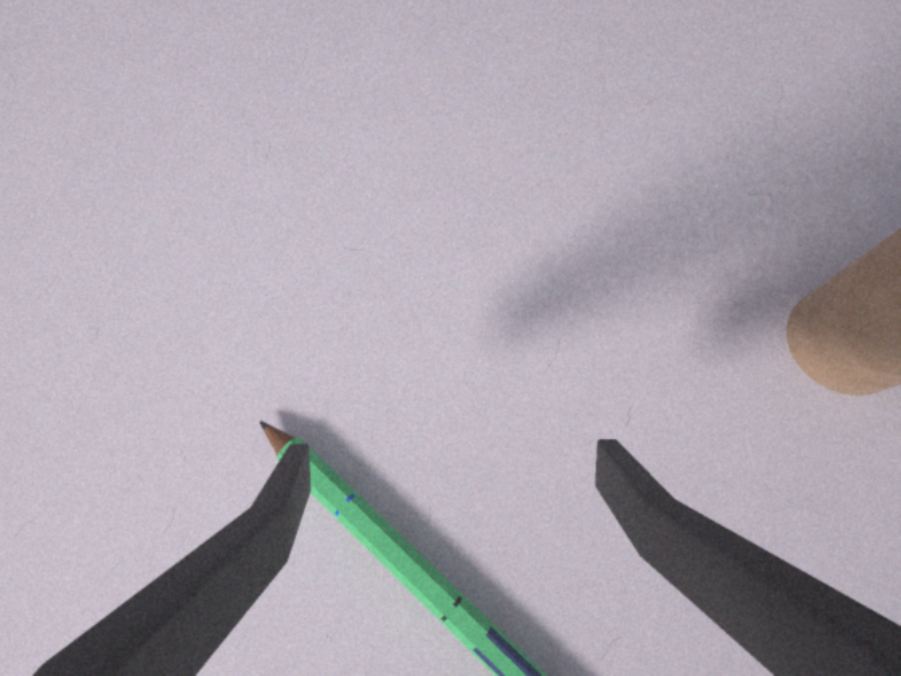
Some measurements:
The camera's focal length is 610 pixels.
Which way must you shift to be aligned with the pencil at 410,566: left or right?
left
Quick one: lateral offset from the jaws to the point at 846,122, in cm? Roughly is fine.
15 cm to the right
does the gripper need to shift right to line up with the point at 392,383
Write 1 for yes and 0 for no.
0
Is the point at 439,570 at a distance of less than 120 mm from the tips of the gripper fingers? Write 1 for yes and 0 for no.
1
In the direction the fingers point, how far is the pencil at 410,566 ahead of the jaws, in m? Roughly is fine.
0.03 m
